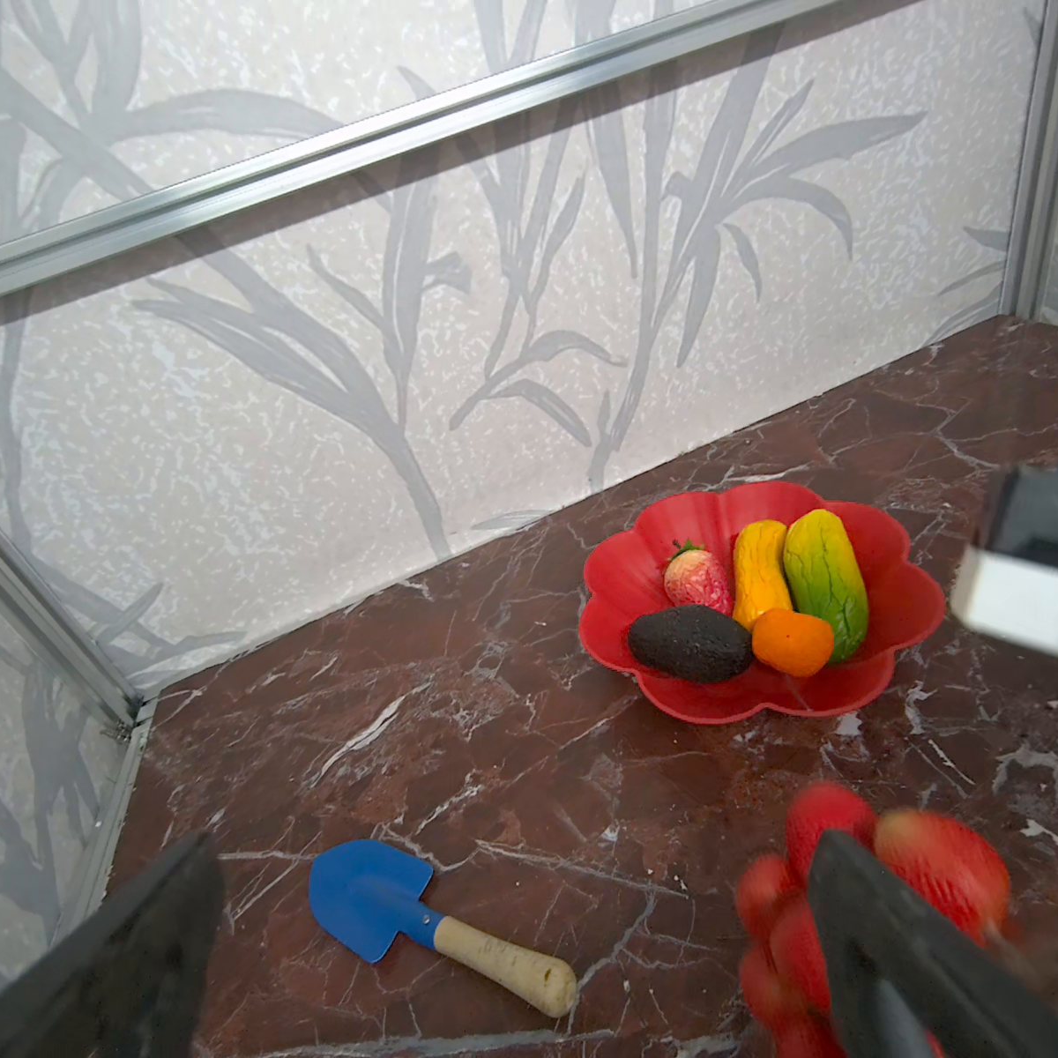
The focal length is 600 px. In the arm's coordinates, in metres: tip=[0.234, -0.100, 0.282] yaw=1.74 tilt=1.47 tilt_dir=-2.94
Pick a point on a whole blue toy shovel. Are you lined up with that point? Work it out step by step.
Whole blue toy shovel: at (368, 883)
Where the gripper would land if lowered straight down: below the image
Offset right in the image ≈ -0.174 m
Offset up in the image ≈ 0.166 m
Image right, in the arm's axes = (cos(yaw), sin(yaw)) = (cos(1.74), sin(1.74)) = (-0.168, 0.986)
Image up, in the arm's axes = (-sin(yaw), cos(yaw)) = (-0.986, -0.168)
Move = offset right × image right + offset up × image up = -0.174 × (-0.168, 0.986) + 0.166 × (-0.986, -0.168) = (-0.134, -0.199) m
New position = tip + move = (0.234, -0.100) + (-0.134, -0.199) = (0.100, -0.299) m
Distance to move = √((-0.134)² + (-0.199)²) = 0.240 m
Lined up (within 0.02 m)? 0.240 ≥ 0.02, so no
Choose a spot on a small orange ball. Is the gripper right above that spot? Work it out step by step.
Small orange ball: at (792, 637)
Where the gripper would land if lowered straight down: below the image
Offset right in the image ≈ 0.134 m
Offset up in the image ≈ 0.241 m
Image right, in the arm's axes = (cos(yaw), sin(yaw)) = (cos(1.74), sin(1.74)) = (-0.168, 0.986)
Image up, in the arm's axes = (-sin(yaw), cos(yaw)) = (-0.986, -0.168)
Move = offset right × image right + offset up × image up = 0.134 × (-0.168, 0.986) + 0.241 × (-0.986, -0.168) = (-0.260, 0.092) m
New position = tip + move = (0.234, -0.100) + (-0.260, 0.092) = (-0.026, -0.008) m
Distance to move = √((-0.260)² + 0.092²) = 0.276 m
Lined up (within 0.02 m)? 0.276 ≥ 0.02, so no
